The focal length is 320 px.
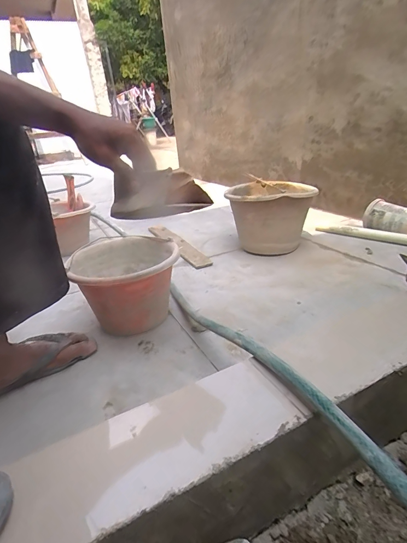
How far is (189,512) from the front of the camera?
0.32 metres

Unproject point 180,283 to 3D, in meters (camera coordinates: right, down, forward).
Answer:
(-0.063, 0.034, 0.892)

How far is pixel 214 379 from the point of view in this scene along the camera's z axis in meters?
0.63

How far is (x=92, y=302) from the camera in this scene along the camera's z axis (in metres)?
0.70

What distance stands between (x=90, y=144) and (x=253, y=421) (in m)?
0.52

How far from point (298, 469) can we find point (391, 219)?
940mm

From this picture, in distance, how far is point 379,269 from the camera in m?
0.90

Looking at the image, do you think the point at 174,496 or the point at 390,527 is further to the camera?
the point at 390,527

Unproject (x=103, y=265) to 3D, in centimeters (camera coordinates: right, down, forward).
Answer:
(-24.0, -1.4, 77.4)

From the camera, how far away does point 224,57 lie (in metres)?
1.74

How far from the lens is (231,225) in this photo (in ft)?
4.97

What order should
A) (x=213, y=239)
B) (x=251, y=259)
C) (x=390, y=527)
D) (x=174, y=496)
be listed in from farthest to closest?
(x=213, y=239) → (x=251, y=259) → (x=390, y=527) → (x=174, y=496)

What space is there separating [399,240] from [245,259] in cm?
51.3

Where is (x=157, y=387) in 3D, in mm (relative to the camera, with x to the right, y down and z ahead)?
(-79, 200, 556)

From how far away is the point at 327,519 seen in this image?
0.41 meters

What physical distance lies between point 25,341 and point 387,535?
61.5cm

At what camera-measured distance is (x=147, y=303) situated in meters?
0.68

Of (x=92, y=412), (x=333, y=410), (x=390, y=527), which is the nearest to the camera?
(x=333, y=410)

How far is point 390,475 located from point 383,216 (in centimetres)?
97.0

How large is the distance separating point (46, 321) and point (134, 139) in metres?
0.54

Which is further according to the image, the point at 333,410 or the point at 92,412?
the point at 92,412

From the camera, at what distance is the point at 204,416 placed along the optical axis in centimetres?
62.1

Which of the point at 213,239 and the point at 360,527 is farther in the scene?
the point at 213,239
